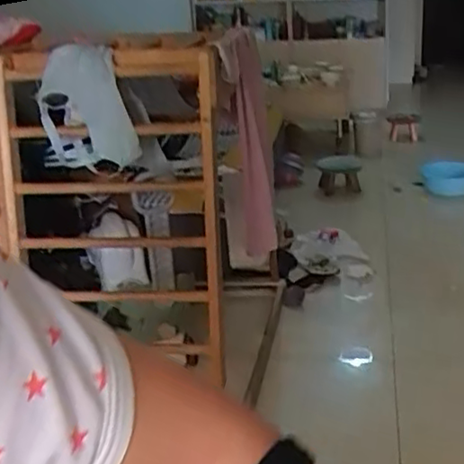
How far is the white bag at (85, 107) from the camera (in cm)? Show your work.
Edge pixels: (90, 44), (90, 170)
Real span ≈ 32.8 cm
Apparent span = 170 - 44 = 126 px
Focal length ≈ 630 px
Distance from the camera = focal length · real span / apparent span = 630 · 32.8 / 126 = 164.0 cm
